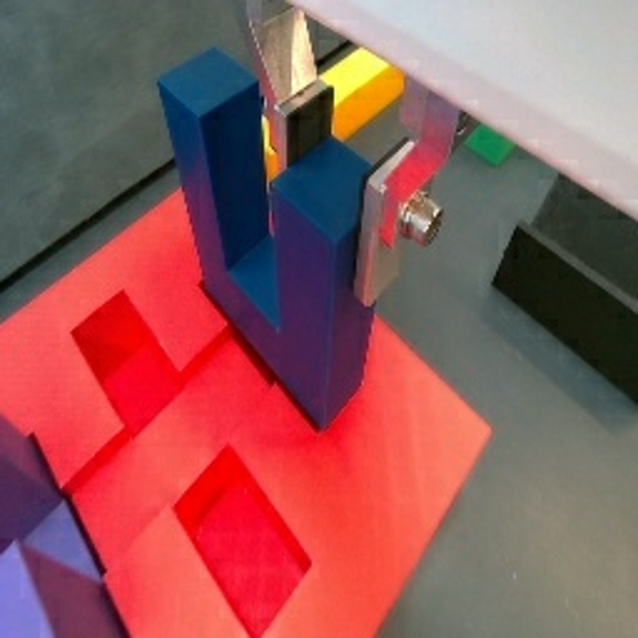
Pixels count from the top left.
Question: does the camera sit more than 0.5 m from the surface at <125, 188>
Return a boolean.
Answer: false

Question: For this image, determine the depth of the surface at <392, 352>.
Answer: Somewhere near 21.8 cm.

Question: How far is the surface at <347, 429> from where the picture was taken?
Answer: Maybe 19.8 cm.

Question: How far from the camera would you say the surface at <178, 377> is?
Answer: Somewhere near 21.8 cm.

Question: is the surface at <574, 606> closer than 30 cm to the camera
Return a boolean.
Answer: true

